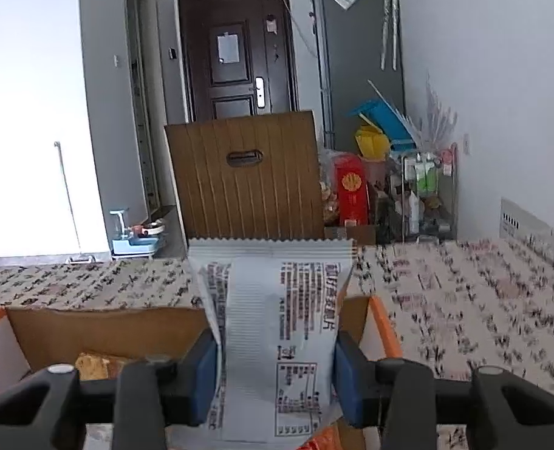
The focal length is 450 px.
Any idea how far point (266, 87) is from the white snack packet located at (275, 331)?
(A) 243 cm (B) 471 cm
B
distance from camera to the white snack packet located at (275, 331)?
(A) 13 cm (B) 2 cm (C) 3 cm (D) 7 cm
A
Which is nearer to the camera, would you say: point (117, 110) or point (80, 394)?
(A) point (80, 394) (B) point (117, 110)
A
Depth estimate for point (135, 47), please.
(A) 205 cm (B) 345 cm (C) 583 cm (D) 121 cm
B
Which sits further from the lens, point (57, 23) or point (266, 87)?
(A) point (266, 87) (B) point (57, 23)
A
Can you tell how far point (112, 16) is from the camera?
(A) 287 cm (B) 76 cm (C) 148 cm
A
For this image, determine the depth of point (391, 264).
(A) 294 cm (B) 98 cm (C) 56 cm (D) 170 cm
C
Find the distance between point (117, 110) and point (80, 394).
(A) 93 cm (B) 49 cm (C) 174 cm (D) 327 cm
D
